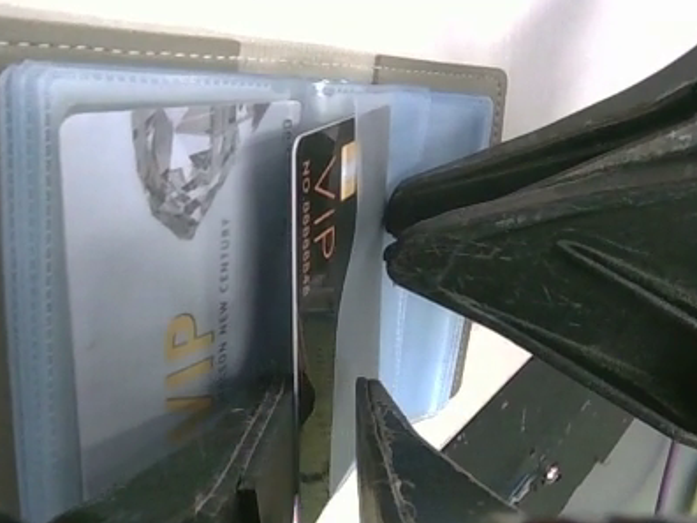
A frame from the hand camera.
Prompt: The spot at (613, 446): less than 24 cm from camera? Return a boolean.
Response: False

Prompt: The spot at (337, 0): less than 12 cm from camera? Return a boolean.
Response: False

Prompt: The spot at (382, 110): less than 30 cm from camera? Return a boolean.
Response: True

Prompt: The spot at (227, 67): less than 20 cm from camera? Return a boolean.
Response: True

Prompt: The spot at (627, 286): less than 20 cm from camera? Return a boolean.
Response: True

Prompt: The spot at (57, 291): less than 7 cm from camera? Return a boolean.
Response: False

